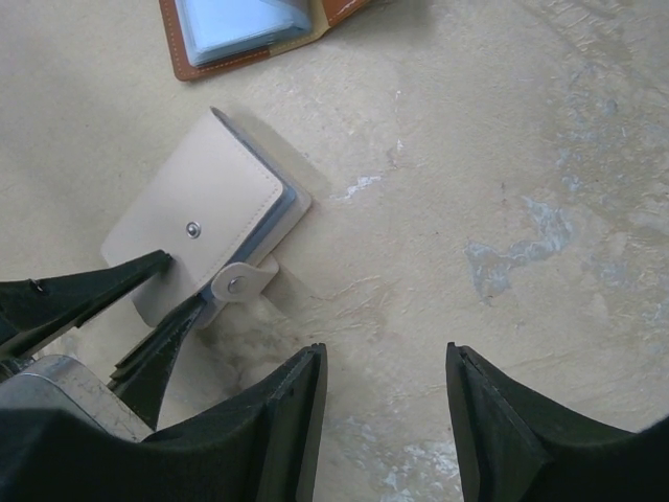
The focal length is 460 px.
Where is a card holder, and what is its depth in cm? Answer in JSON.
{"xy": [216, 209], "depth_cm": 23.5}
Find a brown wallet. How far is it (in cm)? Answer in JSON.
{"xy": [324, 21], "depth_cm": 24.1}
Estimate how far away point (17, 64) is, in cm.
29.5
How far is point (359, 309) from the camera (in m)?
0.25
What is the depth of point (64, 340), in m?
0.29
